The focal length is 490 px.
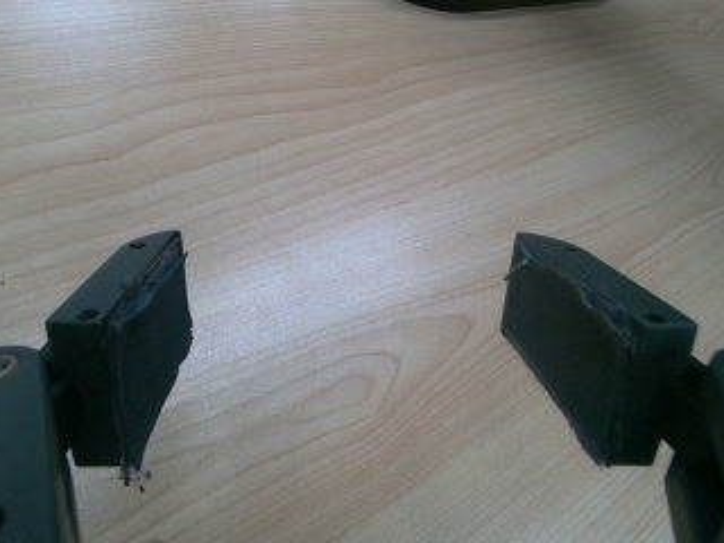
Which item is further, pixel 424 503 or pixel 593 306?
pixel 424 503

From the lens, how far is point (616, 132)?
30.4cm

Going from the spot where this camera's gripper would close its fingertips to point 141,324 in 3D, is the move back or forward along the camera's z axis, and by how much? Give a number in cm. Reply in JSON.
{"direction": "back", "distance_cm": 3.0}

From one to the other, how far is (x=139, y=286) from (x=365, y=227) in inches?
4.85

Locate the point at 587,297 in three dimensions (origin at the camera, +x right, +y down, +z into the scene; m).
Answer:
(0.038, 0.004, 0.087)

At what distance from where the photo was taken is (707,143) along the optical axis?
0.339 metres

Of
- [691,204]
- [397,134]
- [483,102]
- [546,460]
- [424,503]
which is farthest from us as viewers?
[691,204]

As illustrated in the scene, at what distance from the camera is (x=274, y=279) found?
0.553 ft

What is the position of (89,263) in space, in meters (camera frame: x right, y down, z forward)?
(-0.085, -0.002, 0.146)

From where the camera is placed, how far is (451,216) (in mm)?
216

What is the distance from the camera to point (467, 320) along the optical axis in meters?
0.191

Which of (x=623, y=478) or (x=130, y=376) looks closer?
(x=130, y=376)

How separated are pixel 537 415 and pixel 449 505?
5.0 centimetres

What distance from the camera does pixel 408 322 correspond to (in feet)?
0.592

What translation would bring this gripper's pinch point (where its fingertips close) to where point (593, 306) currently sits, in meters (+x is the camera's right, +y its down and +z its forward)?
(0.044, 0.010, -0.023)

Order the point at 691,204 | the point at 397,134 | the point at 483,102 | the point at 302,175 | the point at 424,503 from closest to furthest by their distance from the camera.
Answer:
the point at 424,503
the point at 302,175
the point at 397,134
the point at 483,102
the point at 691,204

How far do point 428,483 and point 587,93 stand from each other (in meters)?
0.266

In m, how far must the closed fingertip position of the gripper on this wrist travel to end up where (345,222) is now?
0.086

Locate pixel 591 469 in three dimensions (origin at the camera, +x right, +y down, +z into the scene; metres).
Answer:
(0.080, 0.069, 0.179)

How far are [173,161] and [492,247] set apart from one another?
0.135 metres

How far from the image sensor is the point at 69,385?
0.224ft

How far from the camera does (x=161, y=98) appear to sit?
0.622 ft

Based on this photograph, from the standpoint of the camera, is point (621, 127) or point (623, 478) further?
point (621, 127)

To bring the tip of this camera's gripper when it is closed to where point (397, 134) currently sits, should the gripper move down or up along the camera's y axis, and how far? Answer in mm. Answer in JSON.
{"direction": "up", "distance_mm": 59}

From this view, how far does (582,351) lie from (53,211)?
0.507 feet

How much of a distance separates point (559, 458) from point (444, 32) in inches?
9.28

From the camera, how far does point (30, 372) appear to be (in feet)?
0.214
